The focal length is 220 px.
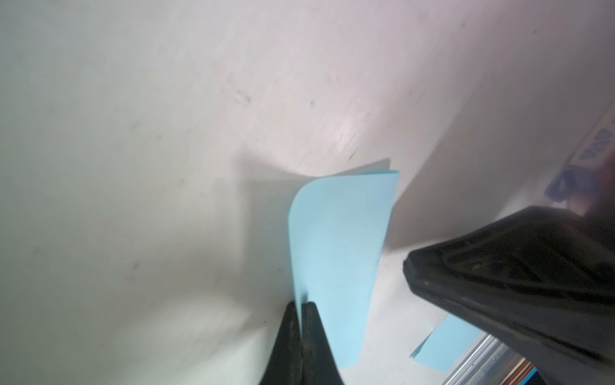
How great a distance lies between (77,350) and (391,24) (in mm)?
130

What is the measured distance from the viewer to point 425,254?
0.112 meters

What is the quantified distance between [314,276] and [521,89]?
5.00 inches

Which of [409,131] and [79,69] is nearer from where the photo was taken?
[79,69]

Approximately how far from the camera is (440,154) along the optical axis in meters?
0.095

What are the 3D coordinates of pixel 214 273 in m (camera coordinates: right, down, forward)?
(-0.031, 0.027, 0.074)

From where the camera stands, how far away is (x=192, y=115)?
0.169ft

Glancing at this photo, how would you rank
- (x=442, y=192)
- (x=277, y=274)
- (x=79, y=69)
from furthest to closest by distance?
(x=442, y=192), (x=277, y=274), (x=79, y=69)

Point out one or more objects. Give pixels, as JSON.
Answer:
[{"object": "little raised", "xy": [335, 253]}]

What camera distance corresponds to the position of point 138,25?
0.140 feet

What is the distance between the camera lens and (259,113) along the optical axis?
0.057 m

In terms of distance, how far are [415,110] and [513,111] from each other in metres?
0.068

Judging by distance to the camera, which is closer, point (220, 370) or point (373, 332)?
point (220, 370)

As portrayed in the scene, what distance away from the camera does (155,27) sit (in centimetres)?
4.4

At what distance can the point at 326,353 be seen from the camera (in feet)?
0.219

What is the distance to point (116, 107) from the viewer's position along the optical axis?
4.6 centimetres

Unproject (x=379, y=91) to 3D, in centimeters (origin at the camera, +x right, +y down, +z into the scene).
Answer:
(2.4, -3.0, 6.9)

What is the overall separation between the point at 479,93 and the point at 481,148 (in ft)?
0.096
